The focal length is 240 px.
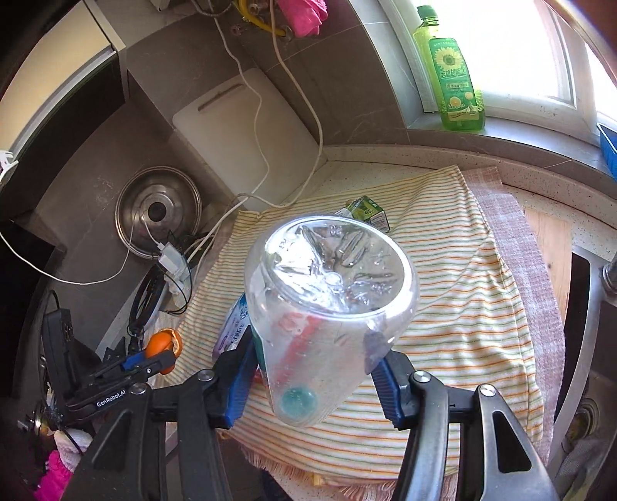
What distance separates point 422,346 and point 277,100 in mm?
624

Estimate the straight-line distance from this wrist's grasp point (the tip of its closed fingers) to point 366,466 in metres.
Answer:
0.151

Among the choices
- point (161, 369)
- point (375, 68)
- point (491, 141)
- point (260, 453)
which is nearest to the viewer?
point (161, 369)

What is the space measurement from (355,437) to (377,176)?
1.550ft

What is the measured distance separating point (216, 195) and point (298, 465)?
0.662 meters

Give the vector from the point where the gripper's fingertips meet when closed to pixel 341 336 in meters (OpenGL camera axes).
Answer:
(0.008, 0.016, 0.062)

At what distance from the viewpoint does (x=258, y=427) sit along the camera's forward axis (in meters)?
0.232

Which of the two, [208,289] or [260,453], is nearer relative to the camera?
[260,453]

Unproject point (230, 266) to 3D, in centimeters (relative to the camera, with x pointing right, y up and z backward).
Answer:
(-17.1, 0.2, -48.5)

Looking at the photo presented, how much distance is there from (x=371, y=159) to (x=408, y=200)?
0.684ft

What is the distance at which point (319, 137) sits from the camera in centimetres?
57.5

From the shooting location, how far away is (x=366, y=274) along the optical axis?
88 mm

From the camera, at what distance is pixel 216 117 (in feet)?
1.455

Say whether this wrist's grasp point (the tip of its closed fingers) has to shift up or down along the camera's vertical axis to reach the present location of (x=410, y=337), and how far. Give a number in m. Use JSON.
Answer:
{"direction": "down", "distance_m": 0.033}

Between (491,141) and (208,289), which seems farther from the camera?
(208,289)

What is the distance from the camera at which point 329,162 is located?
2.018 feet

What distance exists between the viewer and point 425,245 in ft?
0.936

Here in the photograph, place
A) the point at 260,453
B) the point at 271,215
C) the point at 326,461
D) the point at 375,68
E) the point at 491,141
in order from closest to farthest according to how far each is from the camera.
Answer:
the point at 326,461 → the point at 260,453 → the point at 491,141 → the point at 375,68 → the point at 271,215

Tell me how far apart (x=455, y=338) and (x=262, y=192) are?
19.80 inches

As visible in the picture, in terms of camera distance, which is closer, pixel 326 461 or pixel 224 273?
pixel 326 461

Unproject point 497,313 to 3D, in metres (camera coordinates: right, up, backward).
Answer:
(0.190, -0.047, -0.185)

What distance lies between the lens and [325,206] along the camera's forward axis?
0.461 m

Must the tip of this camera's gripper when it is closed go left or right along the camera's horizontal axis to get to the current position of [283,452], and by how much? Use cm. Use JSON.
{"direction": "left", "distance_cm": 3.2}

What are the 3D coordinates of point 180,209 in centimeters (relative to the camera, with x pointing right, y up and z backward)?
(-40.9, 18.0, -65.0)

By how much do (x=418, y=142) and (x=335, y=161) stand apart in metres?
0.262

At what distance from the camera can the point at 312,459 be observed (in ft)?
0.586

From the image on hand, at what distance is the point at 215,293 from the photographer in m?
0.447
